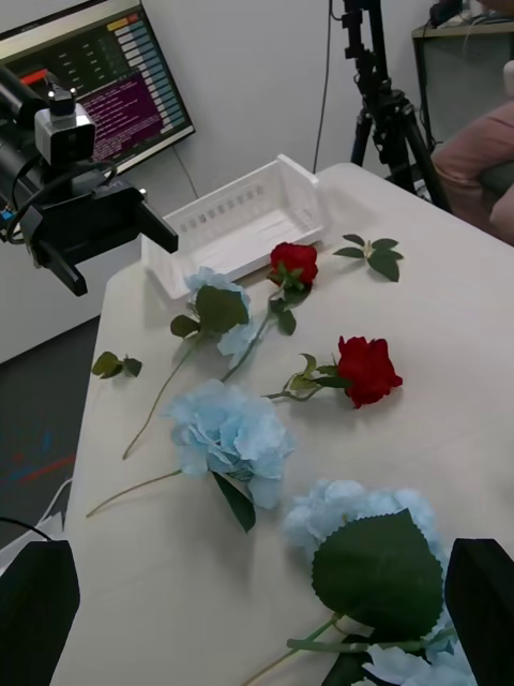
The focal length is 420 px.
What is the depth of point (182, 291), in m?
0.872
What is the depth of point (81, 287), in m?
0.373
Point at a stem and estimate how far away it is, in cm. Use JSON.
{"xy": [163, 477], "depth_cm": 54.6}
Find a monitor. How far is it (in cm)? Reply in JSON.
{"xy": [112, 60], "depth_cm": 185.3}
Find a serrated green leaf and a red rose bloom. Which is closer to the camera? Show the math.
Serrated green leaf: pixel (391, 575), depth ~ 28.9 cm
Red rose bloom: pixel (369, 372), depth ~ 47.1 cm
Comparison: 28.9 < 47.1
Answer: serrated green leaf
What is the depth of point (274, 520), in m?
0.442
